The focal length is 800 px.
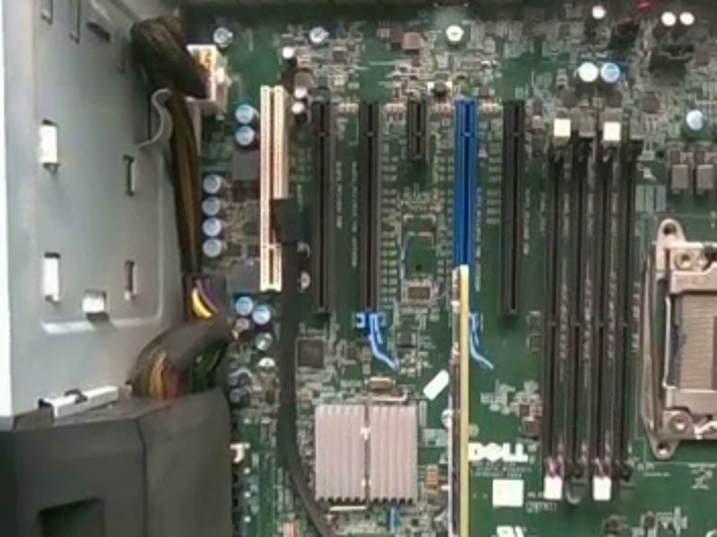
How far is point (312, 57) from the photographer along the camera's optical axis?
1.189ft

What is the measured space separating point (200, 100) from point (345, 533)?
7.77 inches

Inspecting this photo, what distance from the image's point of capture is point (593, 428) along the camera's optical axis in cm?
33.9

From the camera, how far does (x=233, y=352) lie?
359mm

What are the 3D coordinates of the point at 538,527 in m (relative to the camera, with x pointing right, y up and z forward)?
(0.080, -0.115, 0.343)

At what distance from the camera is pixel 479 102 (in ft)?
1.158

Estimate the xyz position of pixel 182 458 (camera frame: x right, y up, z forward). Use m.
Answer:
(-0.060, -0.066, 0.274)

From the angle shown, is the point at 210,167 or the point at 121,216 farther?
the point at 210,167

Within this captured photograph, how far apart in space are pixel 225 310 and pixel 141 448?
8.8 centimetres

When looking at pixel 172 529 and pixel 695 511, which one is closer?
pixel 172 529

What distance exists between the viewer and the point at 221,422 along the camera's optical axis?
12.77 inches

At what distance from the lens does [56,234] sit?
249mm

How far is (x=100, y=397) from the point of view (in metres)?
0.268

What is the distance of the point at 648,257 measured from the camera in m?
0.342

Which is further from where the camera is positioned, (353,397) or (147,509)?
(353,397)

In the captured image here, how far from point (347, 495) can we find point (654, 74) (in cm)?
22.6

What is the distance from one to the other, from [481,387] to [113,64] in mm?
194

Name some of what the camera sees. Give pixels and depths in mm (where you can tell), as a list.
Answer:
- motherboard (432, 159): 355 mm
- ram (467, 444)
